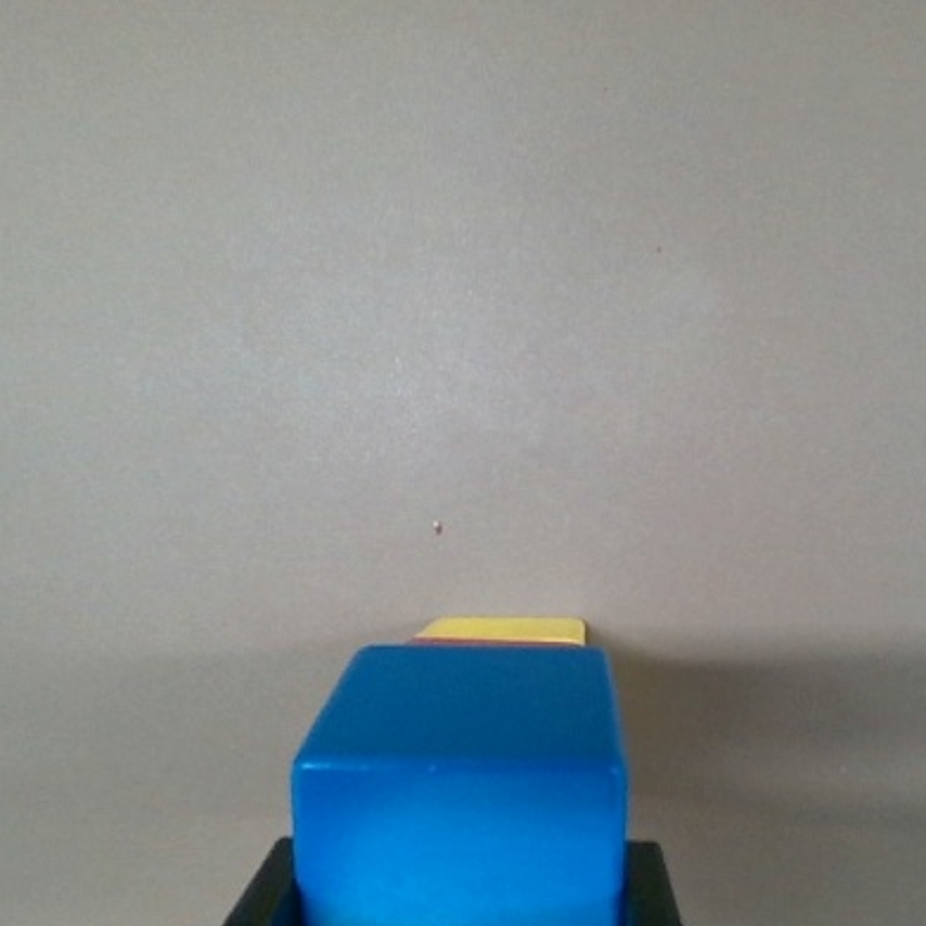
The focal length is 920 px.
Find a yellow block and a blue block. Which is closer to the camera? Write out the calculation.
Yellow block: at (472, 628), depth ≈ 29.1 cm
Blue block: at (463, 770), depth ≈ 12.7 cm
Compare the depths: 12.7 < 29.1
Answer: blue block
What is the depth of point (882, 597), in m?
0.29
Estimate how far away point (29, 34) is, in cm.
30.4
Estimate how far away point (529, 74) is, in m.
0.29
